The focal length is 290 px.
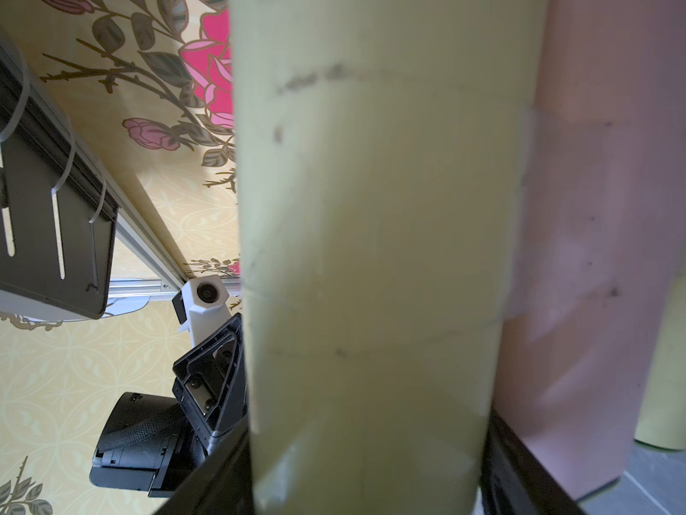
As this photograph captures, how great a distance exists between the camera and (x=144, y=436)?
223 mm

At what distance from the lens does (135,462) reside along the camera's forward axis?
0.224 meters

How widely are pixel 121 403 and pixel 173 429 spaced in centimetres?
4.3

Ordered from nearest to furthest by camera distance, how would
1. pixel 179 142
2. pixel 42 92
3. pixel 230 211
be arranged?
pixel 42 92, pixel 179 142, pixel 230 211

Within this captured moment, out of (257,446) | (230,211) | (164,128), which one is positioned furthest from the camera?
(230,211)

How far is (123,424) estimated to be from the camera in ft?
0.734

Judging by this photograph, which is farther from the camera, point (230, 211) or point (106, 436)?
point (230, 211)

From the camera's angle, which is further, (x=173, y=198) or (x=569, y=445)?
(x=173, y=198)

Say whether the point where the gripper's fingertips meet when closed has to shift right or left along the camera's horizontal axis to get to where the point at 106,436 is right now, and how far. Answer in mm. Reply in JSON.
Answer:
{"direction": "left", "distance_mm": 178}

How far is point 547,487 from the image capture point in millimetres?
58

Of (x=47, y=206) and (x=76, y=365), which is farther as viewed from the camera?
(x=76, y=365)

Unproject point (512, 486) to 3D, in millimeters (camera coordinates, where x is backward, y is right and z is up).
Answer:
(-66, 41, -51)

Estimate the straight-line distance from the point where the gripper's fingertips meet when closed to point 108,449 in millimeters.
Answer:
232

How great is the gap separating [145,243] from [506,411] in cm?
54.6

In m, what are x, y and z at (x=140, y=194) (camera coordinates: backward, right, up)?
(-0.415, -0.272, 0.080)

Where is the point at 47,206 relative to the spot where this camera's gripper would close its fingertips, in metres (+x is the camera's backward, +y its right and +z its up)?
(-0.147, -0.235, 0.088)

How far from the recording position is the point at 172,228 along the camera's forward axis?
514 mm

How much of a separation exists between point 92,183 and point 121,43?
0.135 meters

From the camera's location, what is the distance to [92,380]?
706 millimetres

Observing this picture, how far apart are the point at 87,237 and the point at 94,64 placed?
0.144m

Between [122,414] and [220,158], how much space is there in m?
0.252

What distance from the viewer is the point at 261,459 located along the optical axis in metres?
0.066

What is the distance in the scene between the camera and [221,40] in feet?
0.734

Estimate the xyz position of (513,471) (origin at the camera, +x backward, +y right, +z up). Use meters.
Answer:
(-0.065, 0.040, -0.047)

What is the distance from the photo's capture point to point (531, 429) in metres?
0.077

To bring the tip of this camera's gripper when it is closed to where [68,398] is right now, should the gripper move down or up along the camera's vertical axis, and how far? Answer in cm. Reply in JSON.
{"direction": "down", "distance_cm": 24.0}
